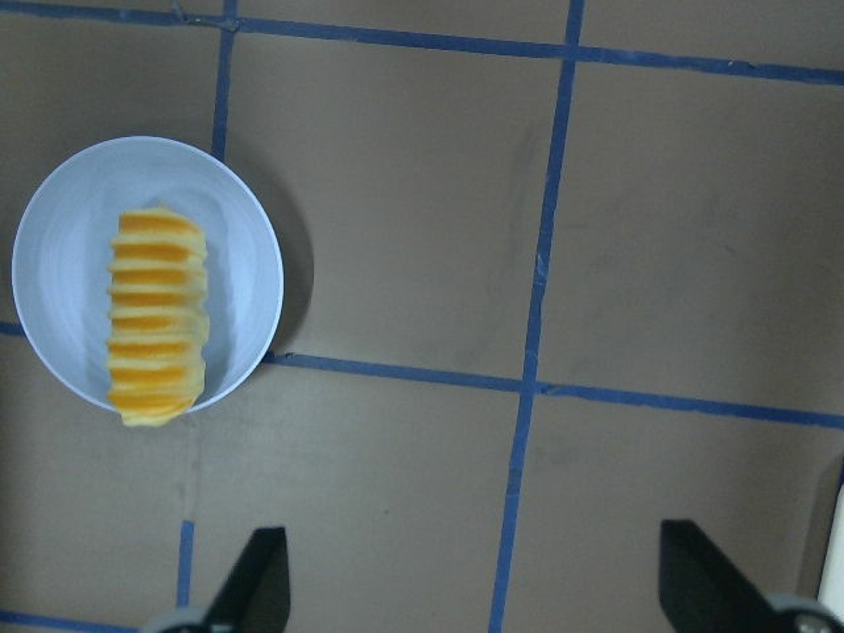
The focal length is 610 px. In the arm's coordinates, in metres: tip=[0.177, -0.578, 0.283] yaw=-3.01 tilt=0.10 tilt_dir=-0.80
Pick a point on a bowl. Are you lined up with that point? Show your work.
Bowl: pixel (133, 172)
Where the gripper would land: (466, 382)
Offset right in the image ≈ -0.237 m
Offset up in the image ≈ 0.159 m
Image right, in the arm's axes = (cos(yaw), sin(yaw)) = (cos(-3.01), sin(-3.01)) = (-0.991, -0.131)
Image up, in the arm's axes = (-sin(yaw), cos(yaw)) = (0.131, -0.991)
Move = offset right × image right + offset up × image up = -0.237 × (-0.991, -0.131) + 0.159 × (0.131, -0.991) = (0.256, -0.127) m
Goal = tip + move = (0.177, -0.578) + (0.256, -0.127) = (0.433, -0.705) m
Length of the move = √(0.256² + (-0.127)²) = 0.286 m
Lined up (within 0.02 m)? 0.286 ≥ 0.02, so no
